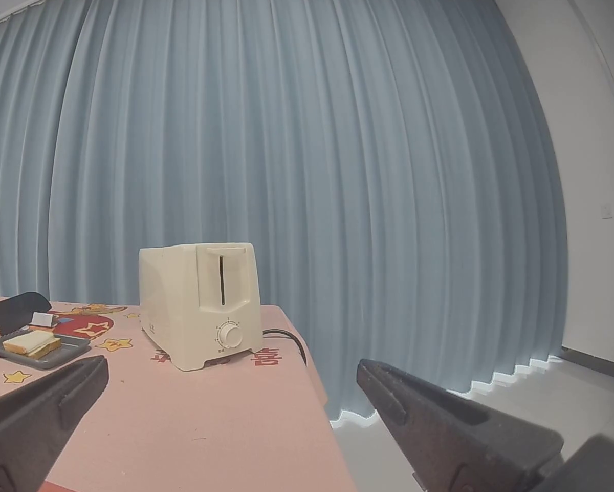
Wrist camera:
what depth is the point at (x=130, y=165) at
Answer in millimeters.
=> Approx. 1051 mm.
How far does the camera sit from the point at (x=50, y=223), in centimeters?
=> Approx. 92.0 cm.
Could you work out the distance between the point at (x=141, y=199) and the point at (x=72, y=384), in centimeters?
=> Approx. 124.5 cm.
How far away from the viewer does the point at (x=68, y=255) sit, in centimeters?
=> Approx. 98.2 cm.
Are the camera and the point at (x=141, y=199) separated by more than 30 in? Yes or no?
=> Yes.
